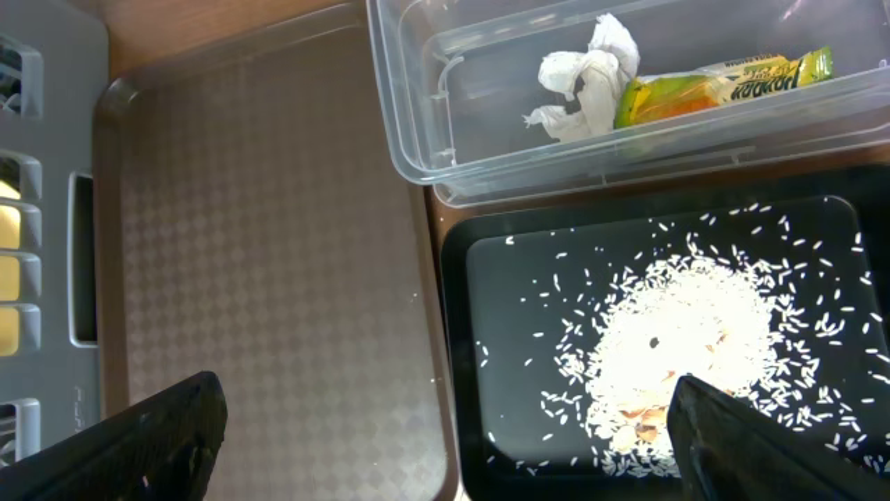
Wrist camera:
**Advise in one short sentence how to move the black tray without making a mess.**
Keep it level and move it slowly so the loose grains don't slide or spill.

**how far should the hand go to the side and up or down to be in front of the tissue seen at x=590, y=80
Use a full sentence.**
The alignment correction needed for the tissue seen at x=590, y=80 in the gripper frame is 9.4 cm right and 5.0 cm up.

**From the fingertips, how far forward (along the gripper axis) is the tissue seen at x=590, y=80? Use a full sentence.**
Counting only the direction the gripper points, the tissue seen at x=590, y=80 is ahead of the jaw tips by 23.4 cm.

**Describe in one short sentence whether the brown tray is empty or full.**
The brown tray is essentially empty, with only a few stray grains on it.

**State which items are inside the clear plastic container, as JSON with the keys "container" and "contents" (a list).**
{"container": "clear plastic container", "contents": ["crumpled white tissue", "yellow and green wrapper"]}

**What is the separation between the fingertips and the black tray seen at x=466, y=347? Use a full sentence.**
The separation between the fingertips and the black tray seen at x=466, y=347 measures 22.9 cm.

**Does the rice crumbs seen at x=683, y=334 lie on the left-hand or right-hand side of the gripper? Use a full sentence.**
The lateral correction needed for the rice crumbs seen at x=683, y=334 is to the right.

